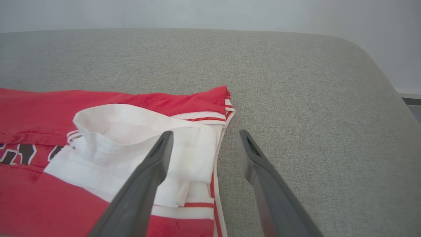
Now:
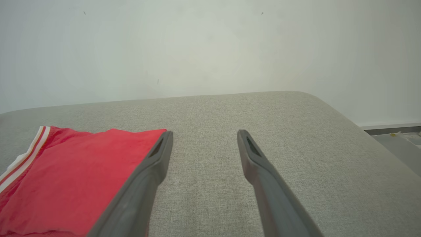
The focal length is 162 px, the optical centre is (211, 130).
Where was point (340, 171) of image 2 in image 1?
[367, 187]
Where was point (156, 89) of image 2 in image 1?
[149, 12]
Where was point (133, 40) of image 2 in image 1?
out of view
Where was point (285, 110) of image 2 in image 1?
[318, 72]
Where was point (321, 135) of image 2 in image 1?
[358, 122]
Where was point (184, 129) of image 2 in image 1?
[165, 88]
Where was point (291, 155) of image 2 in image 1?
[306, 152]
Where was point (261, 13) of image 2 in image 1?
out of view
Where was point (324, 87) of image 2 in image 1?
[378, 35]
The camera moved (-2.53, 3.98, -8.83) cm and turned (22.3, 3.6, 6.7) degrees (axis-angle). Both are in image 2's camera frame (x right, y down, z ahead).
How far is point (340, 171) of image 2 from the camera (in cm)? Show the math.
Match in image 1: (367, 187)
Lens distortion: too large to triangulate
Depth ~ 22.6 cm
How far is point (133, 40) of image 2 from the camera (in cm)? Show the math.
Match in image 1: out of view, so can't triangulate
Depth ~ 53.5 cm
